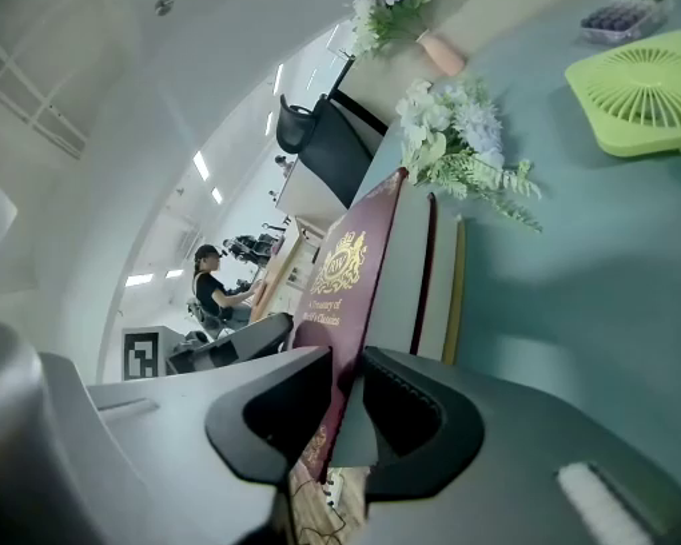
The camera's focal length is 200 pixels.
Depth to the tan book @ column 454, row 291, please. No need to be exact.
162 millimetres
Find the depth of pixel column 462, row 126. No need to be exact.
160 millimetres
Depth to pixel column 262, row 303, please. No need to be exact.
1262 millimetres
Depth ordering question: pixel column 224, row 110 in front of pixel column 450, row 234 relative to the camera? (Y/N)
N
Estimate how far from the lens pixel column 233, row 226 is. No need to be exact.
4933 millimetres
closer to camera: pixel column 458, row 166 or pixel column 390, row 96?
Pixel column 458, row 166
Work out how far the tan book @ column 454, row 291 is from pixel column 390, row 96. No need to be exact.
703 millimetres
